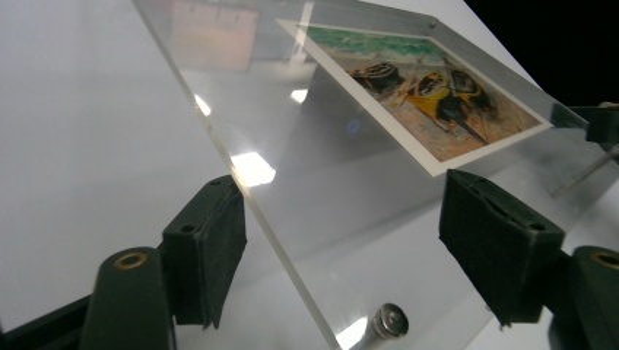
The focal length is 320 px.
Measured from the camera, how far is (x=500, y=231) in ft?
0.24

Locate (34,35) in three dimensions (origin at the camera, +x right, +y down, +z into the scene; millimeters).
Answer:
(-126, -64, 145)

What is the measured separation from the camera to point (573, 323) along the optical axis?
2.42 inches

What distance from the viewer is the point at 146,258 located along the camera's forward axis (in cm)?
6.2

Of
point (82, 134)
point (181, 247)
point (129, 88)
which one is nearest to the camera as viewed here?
point (181, 247)

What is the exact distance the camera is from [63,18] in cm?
15.7

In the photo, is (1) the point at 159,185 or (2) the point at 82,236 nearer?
(2) the point at 82,236

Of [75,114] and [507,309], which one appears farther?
[75,114]

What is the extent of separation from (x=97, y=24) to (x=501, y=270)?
207 millimetres

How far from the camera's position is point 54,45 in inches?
5.76

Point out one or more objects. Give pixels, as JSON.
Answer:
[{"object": "metal studs", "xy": [387, 321]}]

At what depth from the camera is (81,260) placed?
10.7 centimetres

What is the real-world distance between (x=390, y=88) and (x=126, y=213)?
15.3cm

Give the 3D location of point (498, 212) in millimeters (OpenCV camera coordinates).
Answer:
(46, 9, 77)

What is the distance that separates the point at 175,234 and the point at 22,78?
0.412 ft

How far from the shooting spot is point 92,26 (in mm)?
161

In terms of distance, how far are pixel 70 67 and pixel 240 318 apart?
0.443 ft

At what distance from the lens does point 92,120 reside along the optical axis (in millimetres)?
135
